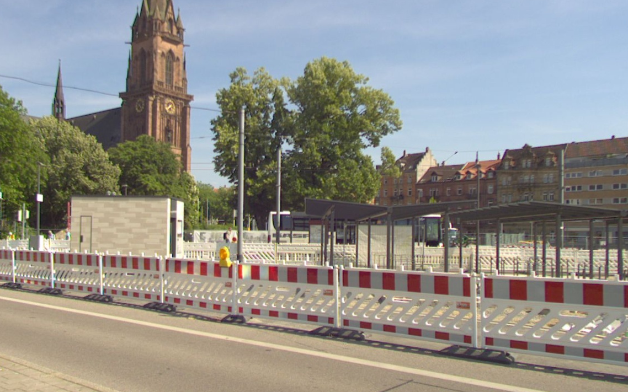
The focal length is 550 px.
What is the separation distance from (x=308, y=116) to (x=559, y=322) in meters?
51.2

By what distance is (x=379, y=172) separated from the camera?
205ft

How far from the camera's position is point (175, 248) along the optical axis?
2092cm

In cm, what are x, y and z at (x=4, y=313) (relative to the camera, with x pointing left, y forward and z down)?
(567, 942, 210)

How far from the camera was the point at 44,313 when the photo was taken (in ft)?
32.0

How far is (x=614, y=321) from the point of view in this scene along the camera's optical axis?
10.3 meters

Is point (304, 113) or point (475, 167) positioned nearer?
point (475, 167)

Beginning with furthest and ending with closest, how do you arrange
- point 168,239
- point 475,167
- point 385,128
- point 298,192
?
point 385,128
point 298,192
point 475,167
point 168,239

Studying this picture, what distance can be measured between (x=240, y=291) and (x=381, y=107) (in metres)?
44.8

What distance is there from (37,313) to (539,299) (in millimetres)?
8350

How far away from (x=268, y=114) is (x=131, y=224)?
51.1 meters

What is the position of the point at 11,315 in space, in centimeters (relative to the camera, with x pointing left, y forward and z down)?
(550, 938, 210)

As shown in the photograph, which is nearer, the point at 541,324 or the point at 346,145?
the point at 541,324

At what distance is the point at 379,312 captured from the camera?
36.6ft

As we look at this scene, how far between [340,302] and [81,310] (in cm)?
676

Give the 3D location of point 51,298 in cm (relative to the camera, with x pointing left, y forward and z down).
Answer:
(631, 1254, 240)

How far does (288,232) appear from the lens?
38851 mm

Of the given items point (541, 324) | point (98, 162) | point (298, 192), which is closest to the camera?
point (541, 324)

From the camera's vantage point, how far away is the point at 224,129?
5879 centimetres

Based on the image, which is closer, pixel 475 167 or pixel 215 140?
pixel 475 167

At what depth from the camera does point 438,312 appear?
13.4m

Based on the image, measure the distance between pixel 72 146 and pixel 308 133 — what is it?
31516mm

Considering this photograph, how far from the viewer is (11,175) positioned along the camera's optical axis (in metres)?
60.2
